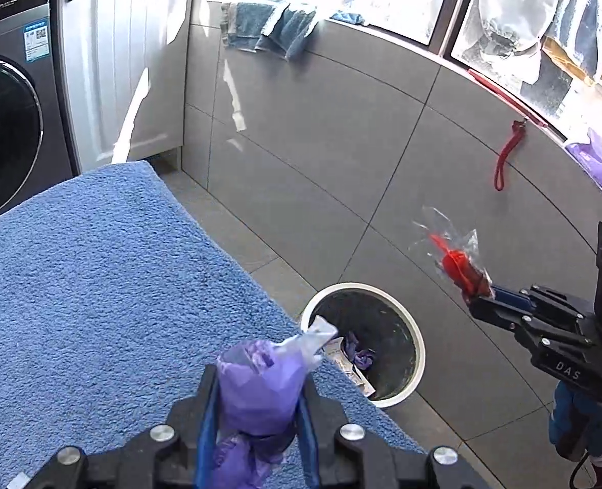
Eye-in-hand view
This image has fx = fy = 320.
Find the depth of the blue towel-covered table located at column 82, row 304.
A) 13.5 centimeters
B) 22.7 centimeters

B

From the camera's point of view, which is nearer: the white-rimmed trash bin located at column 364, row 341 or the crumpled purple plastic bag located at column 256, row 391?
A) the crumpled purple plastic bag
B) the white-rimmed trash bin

A

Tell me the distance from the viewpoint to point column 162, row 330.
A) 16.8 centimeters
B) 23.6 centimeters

B

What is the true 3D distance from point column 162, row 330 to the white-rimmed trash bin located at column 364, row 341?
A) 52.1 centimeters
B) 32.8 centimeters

A

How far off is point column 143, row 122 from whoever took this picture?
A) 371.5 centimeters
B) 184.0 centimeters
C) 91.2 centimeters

C

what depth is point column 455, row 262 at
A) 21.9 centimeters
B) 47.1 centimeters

A

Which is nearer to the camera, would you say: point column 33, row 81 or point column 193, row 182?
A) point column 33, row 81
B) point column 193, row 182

A

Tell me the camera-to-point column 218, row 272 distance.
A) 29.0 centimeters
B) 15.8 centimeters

A

